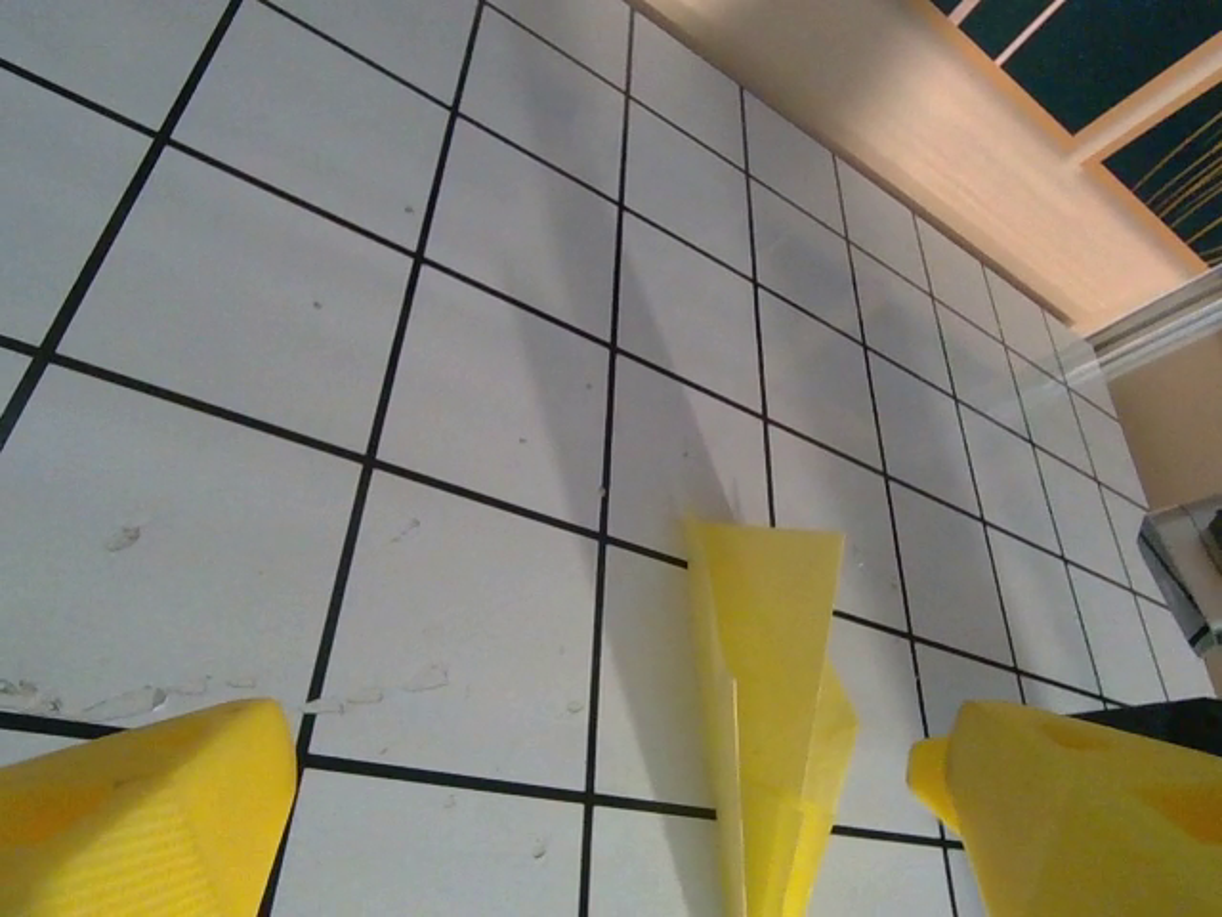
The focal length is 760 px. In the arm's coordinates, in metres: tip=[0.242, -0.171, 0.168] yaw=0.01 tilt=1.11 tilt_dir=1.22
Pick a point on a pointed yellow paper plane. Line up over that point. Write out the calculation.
Pointed yellow paper plane: pixel (778, 715)
Spot straight below the gripper: (275, 823)
Error right in the picture ≈ 0.166 m
Error up in the picture ≈ 0.044 m
Picture right, in the arm's axes = (cos(yaw), sin(yaw)) = (cos(0.01), sin(0.01)) = (1.000, 0.010)
Picture up, in the arm's axes = (-sin(yaw), cos(yaw)) = (-0.010, 1.000)
Move = error right × picture right + error up × picture up = 0.166 × (1.000, 0.010) + 0.044 × (-0.010, 1.000) = (0.166, 0.046) m
Goal = tip + move = (0.242, -0.171) + (0.166, 0.046) = (0.408, -0.125) m
Distance to move = √(0.166² + 0.046²) = 0.172 m
Already lined up (within 0.02 m)? 0.172 ≥ 0.02, so no
